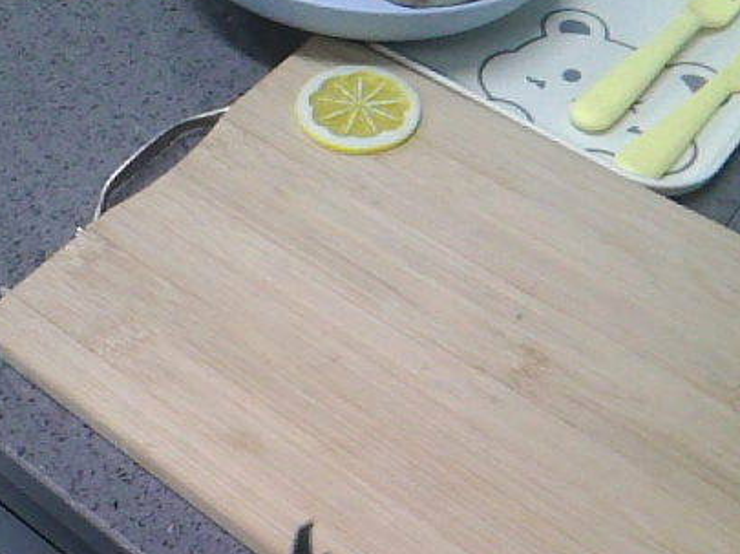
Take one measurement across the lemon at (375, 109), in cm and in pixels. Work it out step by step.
Real size: about 5.7 cm
Opposite edges: (296, 109), (419, 109)
Size in the image = 419 - 296 = 123 px
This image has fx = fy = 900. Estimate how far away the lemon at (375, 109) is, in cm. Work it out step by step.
Distance = focal length * real size / size in the image = 900 * 5.7 / 123 = 41.7 cm
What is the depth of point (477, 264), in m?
0.380
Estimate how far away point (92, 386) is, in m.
0.348
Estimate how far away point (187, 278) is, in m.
0.375
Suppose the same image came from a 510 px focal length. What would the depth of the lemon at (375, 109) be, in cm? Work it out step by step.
Distance = focal length * real size / size in the image = 510 * 5.7 / 123 = 23.6 cm
